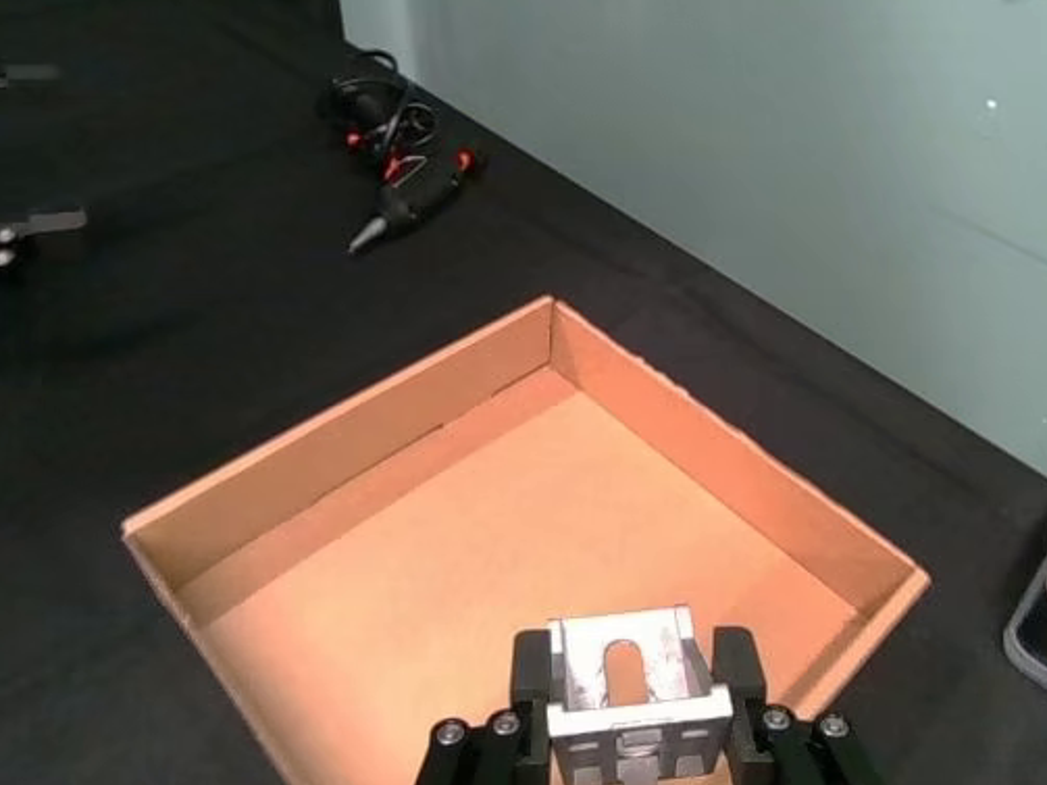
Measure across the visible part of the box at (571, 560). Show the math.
True size ≈ 21.1 cm
Opposite edges: (255, 728), (769, 457)
Size in the image = √((769 − 255)² + (728 − 457)²) = 581 px
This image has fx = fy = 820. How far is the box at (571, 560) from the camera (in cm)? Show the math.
Distance from the camera = focal length × true size ÷ size in the image = 820 × 21.1 ÷ 581 = 29.8 cm
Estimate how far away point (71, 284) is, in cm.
42.3
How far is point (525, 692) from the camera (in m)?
0.15
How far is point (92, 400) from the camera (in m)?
0.37
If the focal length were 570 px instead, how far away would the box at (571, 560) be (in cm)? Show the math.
Distance from the camera = focal length × true size ÷ size in the image = 570 × 21.1 ÷ 581 = 20.7 cm
